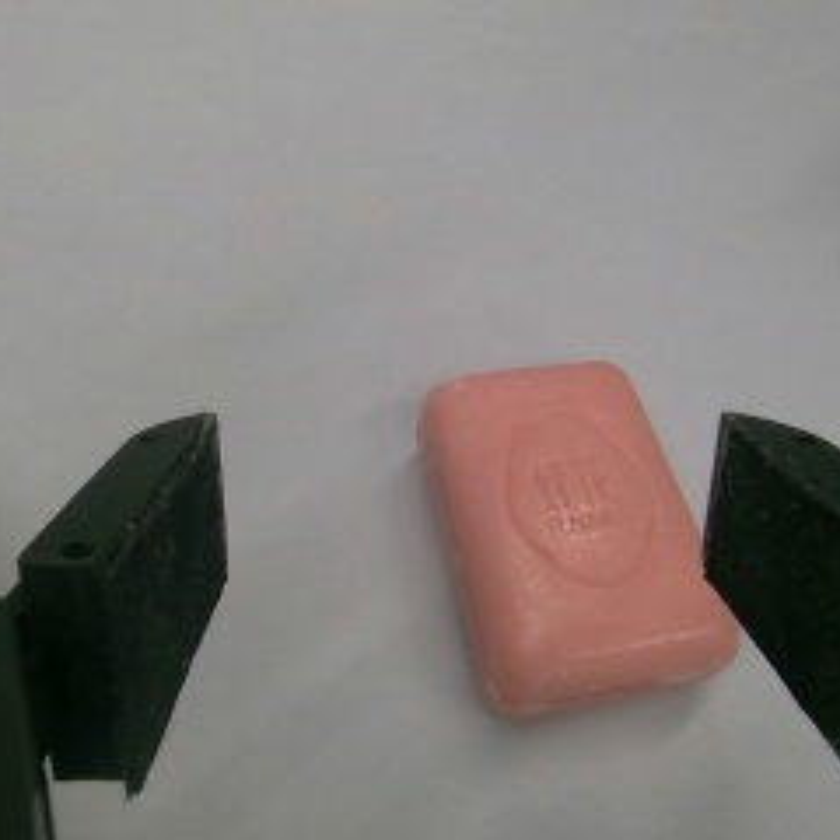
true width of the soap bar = 2.0 inches
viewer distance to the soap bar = 5.9 inches
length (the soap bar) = 2.9 inches
